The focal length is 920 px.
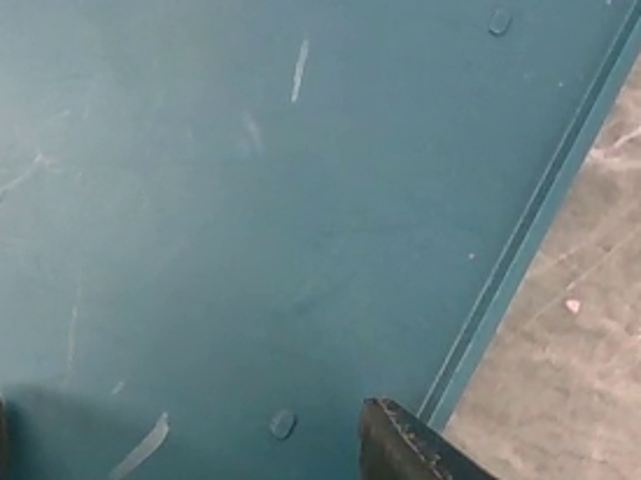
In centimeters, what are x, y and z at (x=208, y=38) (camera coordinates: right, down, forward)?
(-2.0, -3.5, 16.0)

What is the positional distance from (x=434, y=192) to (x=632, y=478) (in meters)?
0.214

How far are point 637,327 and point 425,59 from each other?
20.8cm

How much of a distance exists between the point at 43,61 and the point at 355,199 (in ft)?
0.192

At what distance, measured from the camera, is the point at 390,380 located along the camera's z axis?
16.0cm

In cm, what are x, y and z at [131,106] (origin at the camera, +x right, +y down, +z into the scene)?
(-3.3, -2.3, 15.7)

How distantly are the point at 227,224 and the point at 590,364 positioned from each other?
21.6 cm

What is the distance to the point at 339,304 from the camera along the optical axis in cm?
15.9

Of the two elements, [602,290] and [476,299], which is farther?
[602,290]

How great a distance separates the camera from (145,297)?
15.4 cm

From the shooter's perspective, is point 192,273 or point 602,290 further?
point 602,290

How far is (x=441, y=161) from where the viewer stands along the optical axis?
0.165m

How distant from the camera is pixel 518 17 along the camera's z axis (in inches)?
6.71

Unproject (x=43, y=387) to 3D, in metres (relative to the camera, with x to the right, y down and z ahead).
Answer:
(-0.047, 0.025, 0.149)

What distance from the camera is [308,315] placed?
15.8 cm

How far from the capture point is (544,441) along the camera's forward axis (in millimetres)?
330

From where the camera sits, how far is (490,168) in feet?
0.547

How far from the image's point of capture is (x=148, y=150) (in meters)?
0.156

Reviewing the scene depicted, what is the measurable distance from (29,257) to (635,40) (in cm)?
11.2

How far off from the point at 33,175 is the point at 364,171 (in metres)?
0.057

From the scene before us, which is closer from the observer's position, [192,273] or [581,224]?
[192,273]
